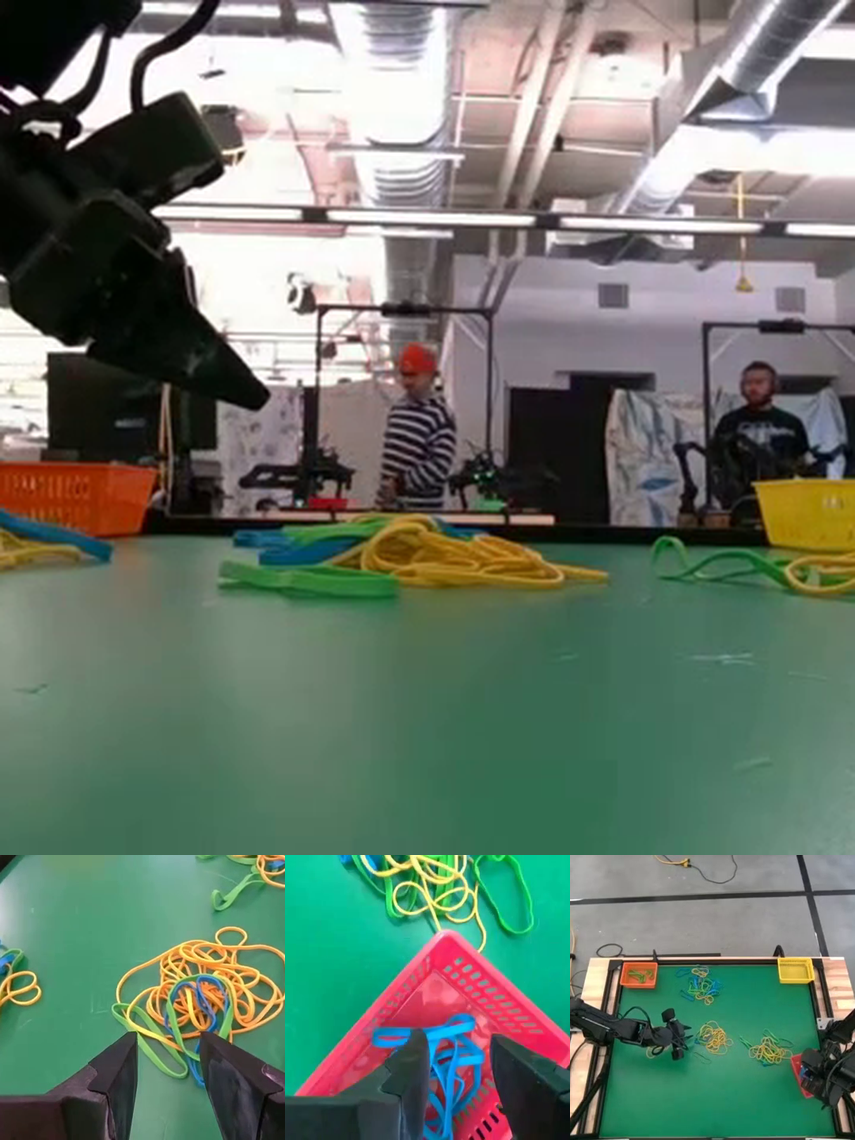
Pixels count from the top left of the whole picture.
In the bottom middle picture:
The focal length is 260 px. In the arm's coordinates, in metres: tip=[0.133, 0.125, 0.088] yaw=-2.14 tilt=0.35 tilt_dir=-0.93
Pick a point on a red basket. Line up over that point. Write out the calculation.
Red basket: pixel (499, 1005)
Spot straight below the gripper: (436, 1018)
Offset right in the picture ≈ 0.040 m
Offset up in the picture ≈ 0.012 m
Picture right, in the arm's axes = (cos(yaw), sin(yaw)) = (cos(-2.14), sin(-2.14)) = (-0.539, -0.842)
Picture up, in the arm's axes = (-sin(yaw), cos(yaw)) = (0.842, -0.539)
Move = offset right × picture right + offset up × picture up = 0.040 × (-0.539, -0.842) + 0.012 × (0.842, -0.539) = (-0.011, -0.040) m
Goal = tip + move = (0.133, 0.125) + (-0.011, -0.040) = (0.122, 0.085) m
Length of the move = √((-0.011)² + (-0.040)²) = 0.041 m
Lined up to begin with (within 0.02 m)? 0.041 ≥ 0.02, so no
